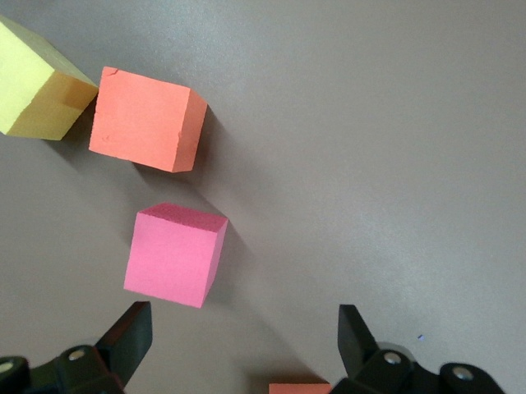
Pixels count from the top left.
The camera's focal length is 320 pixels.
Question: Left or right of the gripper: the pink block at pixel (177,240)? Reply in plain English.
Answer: Easy: left.

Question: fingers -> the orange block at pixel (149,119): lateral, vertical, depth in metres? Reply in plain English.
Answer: Looks like 0.070 meters to the left, 0.113 meters up and 0.063 meters forward.

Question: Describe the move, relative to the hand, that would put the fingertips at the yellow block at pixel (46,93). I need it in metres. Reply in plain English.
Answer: You'd move 0.146 meters to the left, 0.133 meters up and 0.073 meters forward.

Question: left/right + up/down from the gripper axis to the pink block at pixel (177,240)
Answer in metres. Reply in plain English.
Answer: The alignment correction needed for the pink block at pixel (177,240) in the gripper's own frame is 0.052 meters to the left and 0.028 meters up.

